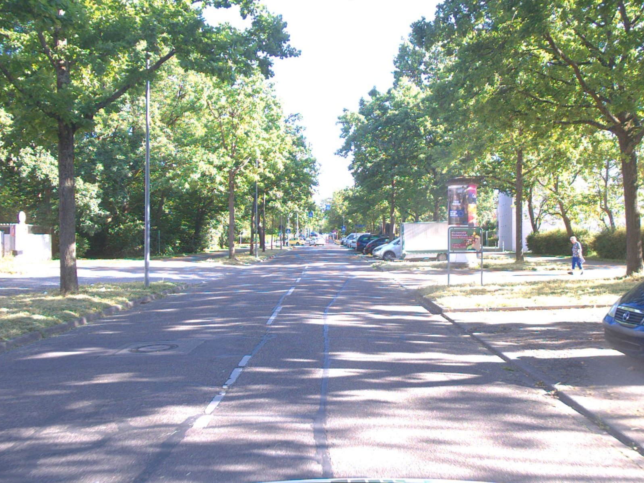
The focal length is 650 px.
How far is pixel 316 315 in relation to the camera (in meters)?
13.2

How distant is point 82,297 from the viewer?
15770 millimetres

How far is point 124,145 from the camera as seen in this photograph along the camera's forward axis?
45255 millimetres

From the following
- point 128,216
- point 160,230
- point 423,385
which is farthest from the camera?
point 160,230

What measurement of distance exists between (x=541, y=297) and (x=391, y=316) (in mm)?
3868

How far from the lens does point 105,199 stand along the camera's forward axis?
4313cm

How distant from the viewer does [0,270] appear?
2670cm

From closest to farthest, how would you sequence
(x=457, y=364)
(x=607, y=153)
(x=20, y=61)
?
(x=457, y=364), (x=20, y=61), (x=607, y=153)

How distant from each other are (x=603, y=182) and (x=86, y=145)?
31.4 meters

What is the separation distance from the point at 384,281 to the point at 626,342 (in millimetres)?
15691

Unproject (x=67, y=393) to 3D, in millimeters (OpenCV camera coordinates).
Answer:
(-2648, 1505, 6880)

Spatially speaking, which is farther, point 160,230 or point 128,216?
point 160,230

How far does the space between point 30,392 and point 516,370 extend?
558cm

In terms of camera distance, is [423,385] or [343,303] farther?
[343,303]

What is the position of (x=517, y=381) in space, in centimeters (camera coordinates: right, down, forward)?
(220, 151, 725)

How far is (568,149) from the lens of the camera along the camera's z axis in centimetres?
2811

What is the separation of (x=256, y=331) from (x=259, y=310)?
3.04 m

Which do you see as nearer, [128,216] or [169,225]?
[128,216]

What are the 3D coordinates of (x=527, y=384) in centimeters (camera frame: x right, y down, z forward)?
(228, 151, 711)

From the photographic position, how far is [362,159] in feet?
159

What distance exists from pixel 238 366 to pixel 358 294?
10357 mm

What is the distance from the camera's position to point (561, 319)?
478 inches

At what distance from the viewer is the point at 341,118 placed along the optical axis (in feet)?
153
